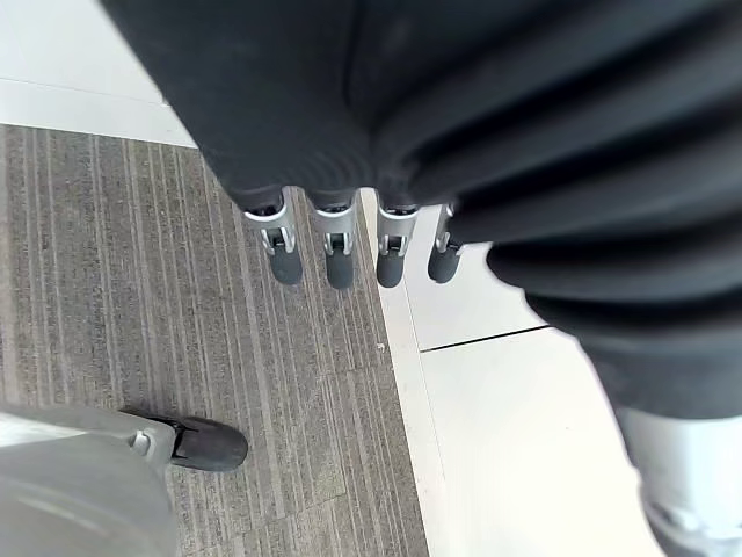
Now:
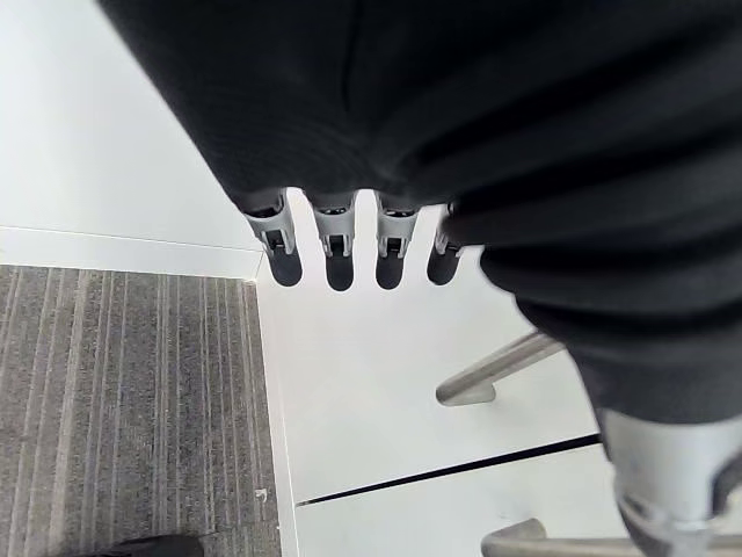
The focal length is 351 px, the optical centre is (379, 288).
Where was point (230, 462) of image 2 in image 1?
[358, 324]
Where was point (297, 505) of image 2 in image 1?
[420, 352]
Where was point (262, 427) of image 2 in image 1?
[375, 300]
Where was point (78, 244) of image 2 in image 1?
hidden
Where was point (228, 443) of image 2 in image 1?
[355, 311]
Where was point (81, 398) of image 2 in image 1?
[253, 269]
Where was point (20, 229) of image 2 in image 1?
hidden
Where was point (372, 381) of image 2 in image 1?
hidden
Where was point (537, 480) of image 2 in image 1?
hidden
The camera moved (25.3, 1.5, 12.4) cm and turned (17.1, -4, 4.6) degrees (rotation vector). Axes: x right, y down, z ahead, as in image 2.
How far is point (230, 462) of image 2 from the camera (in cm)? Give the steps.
Same point in image 1: (358, 324)
Lens distortion: small
Corrected for the turn = (358, 324) rotated by (-17.1, 4, -4.6) degrees = (390, 437)
Shift in x = 390 - 230 = 160 px
Pixels from centre = 390 - 379 = 11 px
Depth = (focal length * move right - pixels from centre * move ahead) / shift = (351 * 25.3 - 11 * 12.4) / 160 = (8880.3 - 136.4) / 160 = 8743.9 / 160 = 54.6 cm
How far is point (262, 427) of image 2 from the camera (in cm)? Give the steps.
Same point in image 1: (375, 300)
Lens distortion: small
Corrected for the turn = (375, 300) rotated by (-17.1, 4, -4.6) degrees = (406, 409)
Shift in x = 406 - 262 = 144 px
Pixels from centre = 406 - 379 = 27 px
Depth = (focal length * move right - pixels from centre * move ahead) / shift = (351 * 25.3 - 27 * 12.4) / 144 = (8880.3 - 334.8) / 144 = 8545.5 / 144 = 59.3 cm
